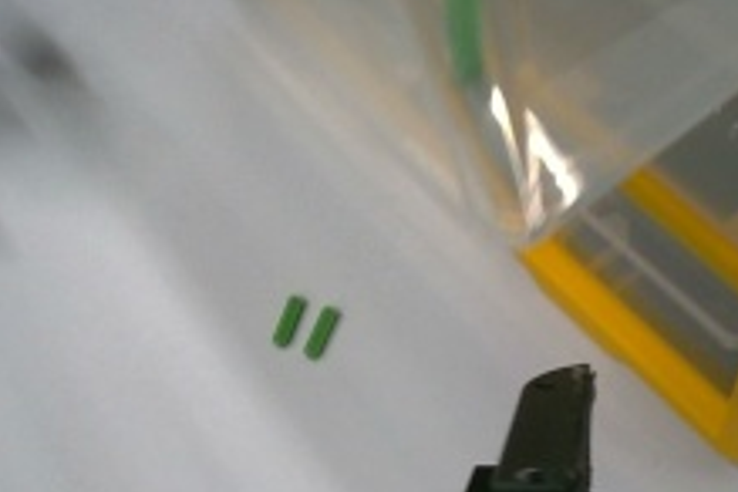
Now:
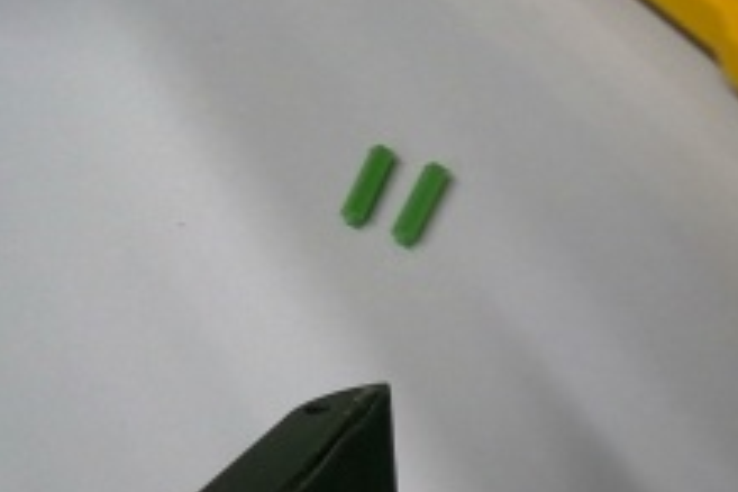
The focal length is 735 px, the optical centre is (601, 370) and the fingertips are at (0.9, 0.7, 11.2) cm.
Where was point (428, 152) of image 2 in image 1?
[326, 296]
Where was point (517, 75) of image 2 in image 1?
[381, 243]
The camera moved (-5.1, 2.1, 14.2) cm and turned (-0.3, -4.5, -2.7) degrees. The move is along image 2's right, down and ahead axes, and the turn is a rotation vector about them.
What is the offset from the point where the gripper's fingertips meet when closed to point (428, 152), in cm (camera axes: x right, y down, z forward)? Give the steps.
Same point in image 1: (326, 296)
Lens distortion: small
Corrected for the turn = (326, 296) rotated by (0.3, 4.5, 2.7) degrees = (394, 283)
Shift in y = 283 - 152 = 131 px
Pixels from centre = 283 - 370 = -87 px
Depth = (focal length * move down - pixels from centre * move ahead) / shift = (735 * 2.1 - (-87) * 14.2) / 131 = (1543.5 - (-1235.4)) / 131 = 2778.9 / 131 = 21.2 cm
Right of the camera = (x - centre x) * depth / focal length = (428 - 601) * 21.2 / 735 = -5.0 cm
Down from the camera = (y - centre y) * depth / focal length = (152 - 370) * 21.2 / 735 = -6.3 cm
From the fingertips = (right, down, depth) - fingertips = (-5.0, -6.3, 21.2) - (0.9, 0.7, 11.2) = (-5.9, -7.0, 10.0) cm
Would the fingertips close on that exact spot? no
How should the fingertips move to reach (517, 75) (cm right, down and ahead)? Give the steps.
Same point in image 1: (381, 243)
Lens distortion: small
Corrected for the turn = (381, 243) rotated by (0.3, 4.5, 2.7) degrees = (449, 233)
Shift in y = 233 - 75 = 158 px
Pixels from centre = 233 - 370 = -137 px
Depth = (focal length * move down - pixels from centre * move ahead) / shift = (735 * 2.1 - (-137) * 14.2) / 158 = (1543.5 - (-1945.4)) / 158 = 3488.9 / 158 = 22.1 cm
Right of the camera = (x - centre x) * depth / focal length = (517 - 601) * 22.1 / 735 = -2.5 cm
Down from the camera = (y - centre y) * depth / focal length = (75 - 370) * 22.1 / 735 = -8.9 cm
From the fingertips = (right, down, depth) - fingertips = (-2.5, -8.9, 22.1) - (0.9, 0.7, 11.2) = (-3.4, -9.6, 10.9) cm
Would the fingertips close on that exact spot? no
